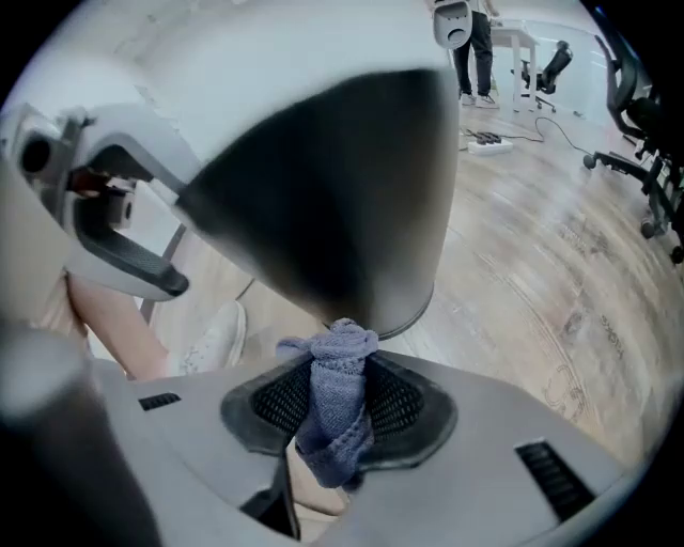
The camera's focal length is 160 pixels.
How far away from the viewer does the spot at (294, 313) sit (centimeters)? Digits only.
30.7
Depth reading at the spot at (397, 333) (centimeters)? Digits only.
22.1
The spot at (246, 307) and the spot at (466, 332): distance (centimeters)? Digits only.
44.6
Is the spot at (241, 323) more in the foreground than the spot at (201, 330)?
yes
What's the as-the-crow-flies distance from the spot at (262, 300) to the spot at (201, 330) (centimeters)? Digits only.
25.3
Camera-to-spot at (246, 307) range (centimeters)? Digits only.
36.4
